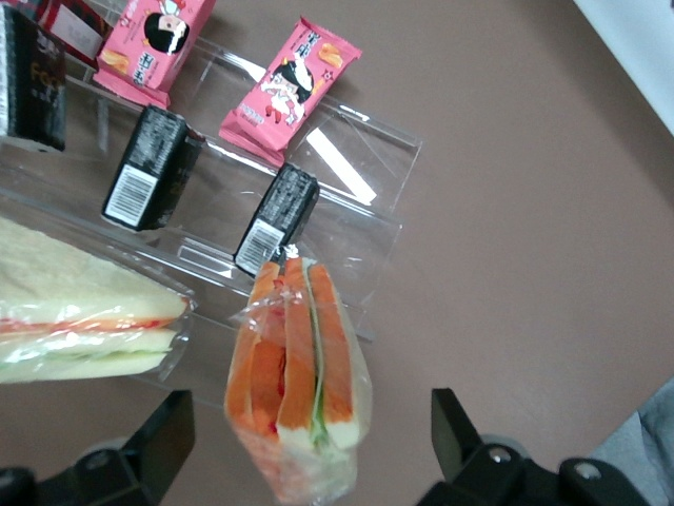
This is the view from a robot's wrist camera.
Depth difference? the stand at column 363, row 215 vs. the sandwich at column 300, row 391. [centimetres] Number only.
24.4
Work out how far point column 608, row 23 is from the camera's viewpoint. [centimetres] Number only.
41.4
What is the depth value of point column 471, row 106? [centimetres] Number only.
40.5
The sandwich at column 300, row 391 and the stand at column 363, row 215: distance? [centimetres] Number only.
26.3
